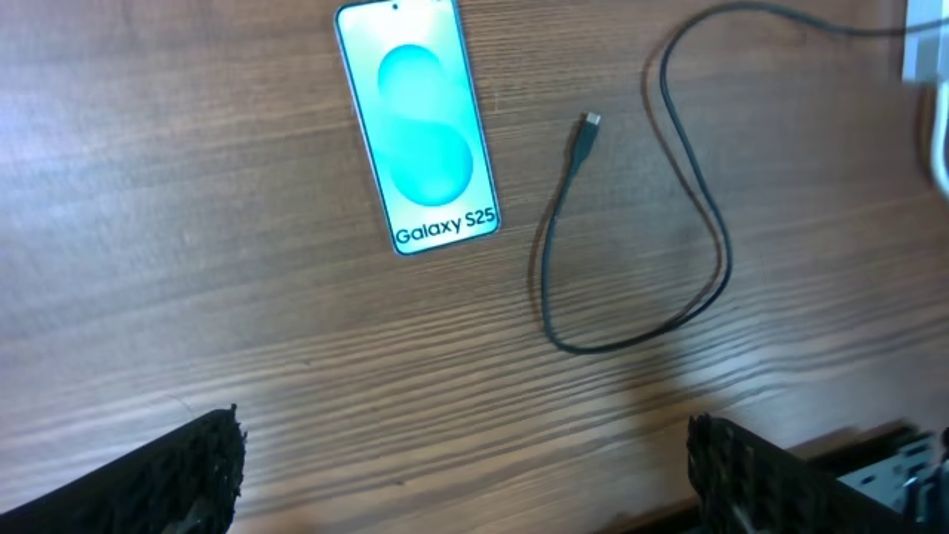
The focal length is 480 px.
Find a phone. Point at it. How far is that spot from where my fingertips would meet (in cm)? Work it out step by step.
Where the fingertips would meet: pixel (470, 438), depth ≈ 9.5 cm
Phone: pixel (401, 36), depth ≈ 27.3 cm
Forward = object depth − fingertip depth = 27.3 − 9.5 = 17.8 cm
Right of the fingertips ≈ -4.1 cm
Down from the fingertips ≈ -16.6 cm
Straight-line distance = √(forward² + right² + down²) = √(17.8² + (-4.1)² + (-16.6)²) = 24.7 cm
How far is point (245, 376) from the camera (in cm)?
29.6
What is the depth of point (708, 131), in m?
0.345
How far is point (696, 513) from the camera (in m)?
0.409
